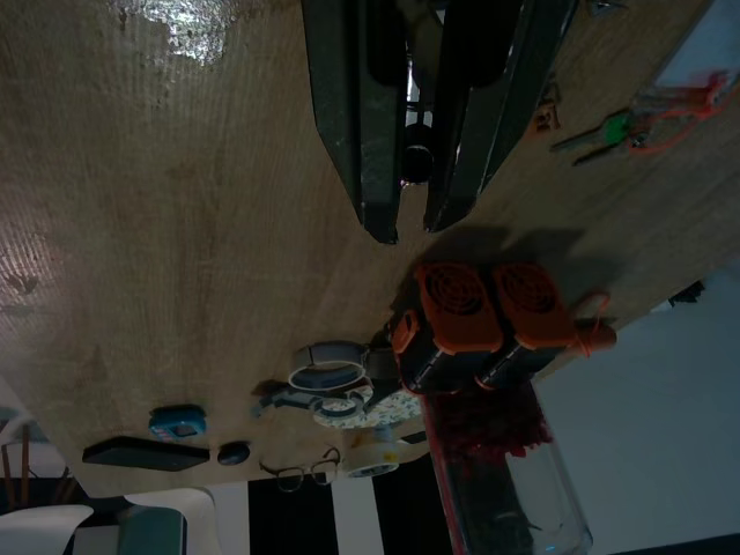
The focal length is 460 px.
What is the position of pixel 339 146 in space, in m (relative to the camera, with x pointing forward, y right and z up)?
(0.076, -0.005, 0.023)

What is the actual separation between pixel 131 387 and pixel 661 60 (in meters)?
0.548

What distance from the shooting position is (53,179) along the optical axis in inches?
9.65

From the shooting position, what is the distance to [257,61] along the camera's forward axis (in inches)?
8.21

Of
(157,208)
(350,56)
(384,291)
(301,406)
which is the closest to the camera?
(350,56)

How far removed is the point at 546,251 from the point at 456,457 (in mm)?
221

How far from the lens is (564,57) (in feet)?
0.785

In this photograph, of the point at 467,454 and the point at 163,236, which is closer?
the point at 163,236

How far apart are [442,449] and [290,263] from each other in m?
0.257

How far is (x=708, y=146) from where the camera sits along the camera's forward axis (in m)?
0.323

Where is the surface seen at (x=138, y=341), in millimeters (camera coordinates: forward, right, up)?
(418, -211, -51)

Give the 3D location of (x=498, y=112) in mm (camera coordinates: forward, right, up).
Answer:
(71, 20, 27)

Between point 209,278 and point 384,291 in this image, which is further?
point 384,291

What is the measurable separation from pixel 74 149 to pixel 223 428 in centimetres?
53.6

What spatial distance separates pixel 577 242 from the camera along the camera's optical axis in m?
0.407

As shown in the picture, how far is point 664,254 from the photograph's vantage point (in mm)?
458

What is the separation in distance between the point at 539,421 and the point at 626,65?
34.6 cm

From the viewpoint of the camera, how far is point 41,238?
0.284 m

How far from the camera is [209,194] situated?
0.905 ft

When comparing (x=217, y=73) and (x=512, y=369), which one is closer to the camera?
(x=217, y=73)

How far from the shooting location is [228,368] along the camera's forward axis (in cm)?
50.2

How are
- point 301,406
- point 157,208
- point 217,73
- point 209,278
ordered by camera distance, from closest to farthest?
1. point 217,73
2. point 157,208
3. point 209,278
4. point 301,406

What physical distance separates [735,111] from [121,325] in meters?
0.485
